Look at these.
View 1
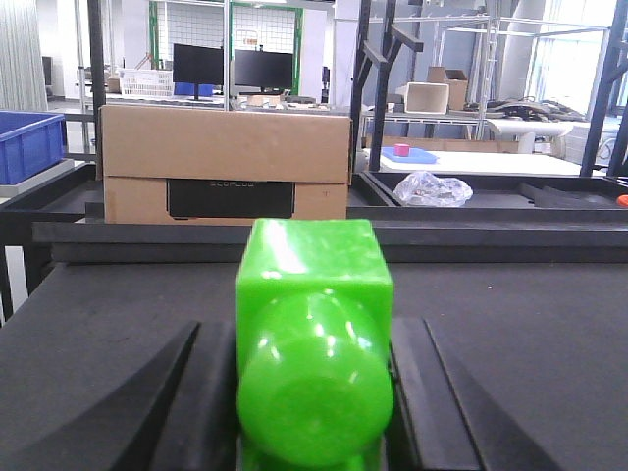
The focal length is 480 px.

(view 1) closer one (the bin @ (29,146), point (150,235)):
point (150,235)
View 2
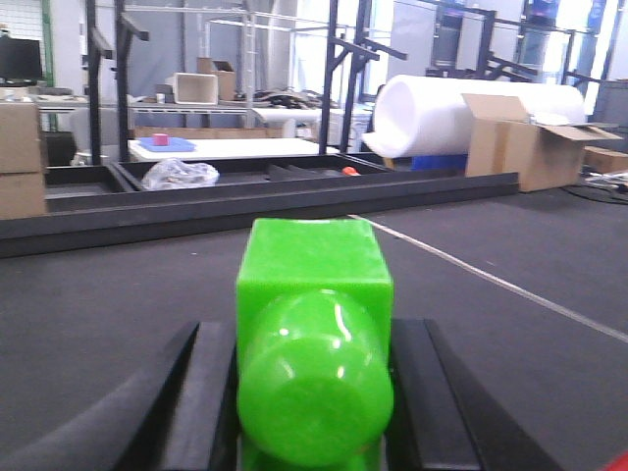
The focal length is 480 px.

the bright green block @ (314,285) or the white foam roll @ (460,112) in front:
the bright green block
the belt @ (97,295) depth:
79 cm
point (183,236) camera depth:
108 cm
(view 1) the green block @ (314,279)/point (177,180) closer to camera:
the green block @ (314,279)
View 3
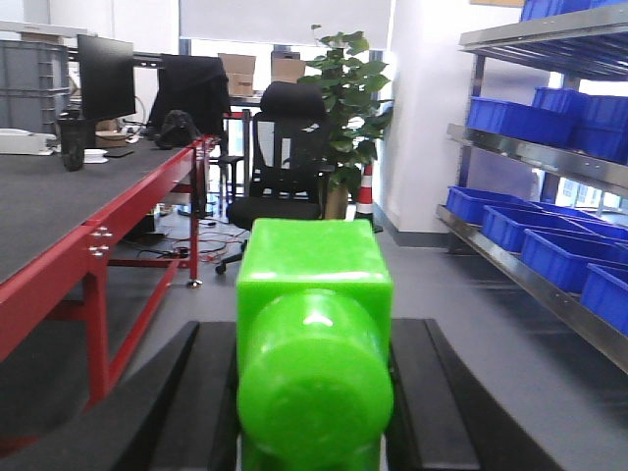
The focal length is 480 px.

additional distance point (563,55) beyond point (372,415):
238 cm
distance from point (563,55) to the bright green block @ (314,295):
283 cm
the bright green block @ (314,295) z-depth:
9 cm
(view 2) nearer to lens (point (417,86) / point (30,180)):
point (30,180)
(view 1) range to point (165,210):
88 cm
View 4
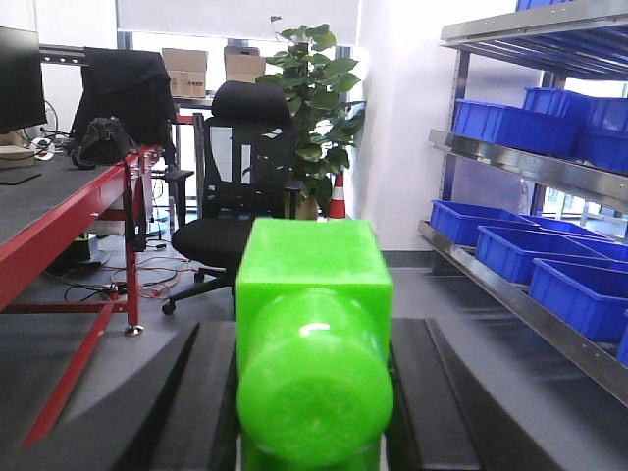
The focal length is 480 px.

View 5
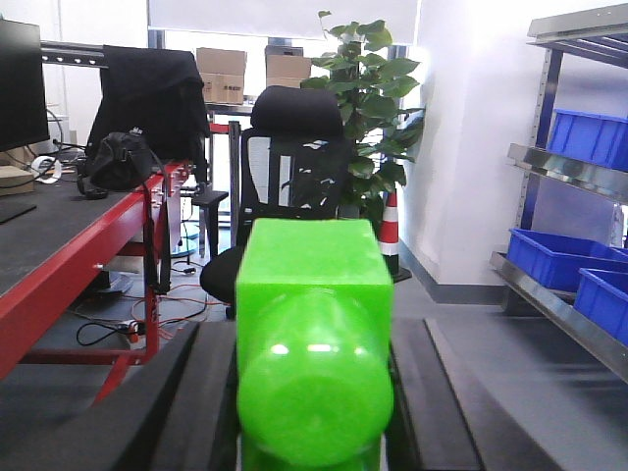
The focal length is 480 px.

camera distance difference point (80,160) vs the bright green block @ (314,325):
166 cm
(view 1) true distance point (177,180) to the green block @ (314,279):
82 cm
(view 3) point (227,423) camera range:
9 cm
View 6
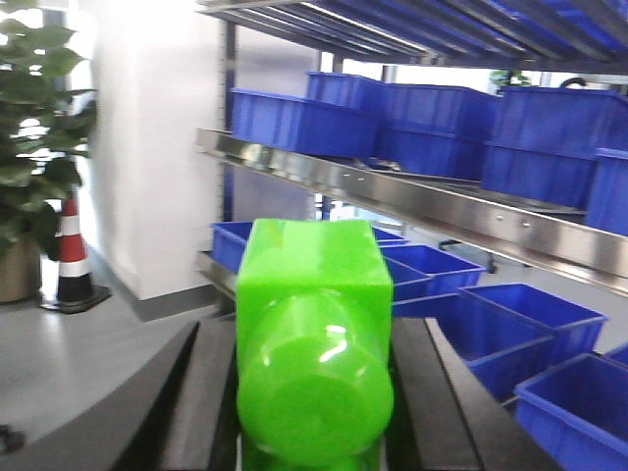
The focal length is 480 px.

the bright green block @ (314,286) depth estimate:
9 cm
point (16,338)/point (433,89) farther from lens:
point (16,338)
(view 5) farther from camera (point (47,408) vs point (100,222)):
point (47,408)
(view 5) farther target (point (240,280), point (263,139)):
point (263,139)
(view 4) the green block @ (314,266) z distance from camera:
9 cm
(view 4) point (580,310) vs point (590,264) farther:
point (590,264)
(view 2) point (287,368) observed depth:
9 cm
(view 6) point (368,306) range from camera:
9 cm
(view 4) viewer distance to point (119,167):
182 cm
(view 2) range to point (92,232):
97 cm
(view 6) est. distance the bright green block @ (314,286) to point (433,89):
167 cm
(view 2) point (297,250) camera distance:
12 cm
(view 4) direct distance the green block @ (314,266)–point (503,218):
274 cm
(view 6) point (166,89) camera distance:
188 cm
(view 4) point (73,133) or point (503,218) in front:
point (73,133)
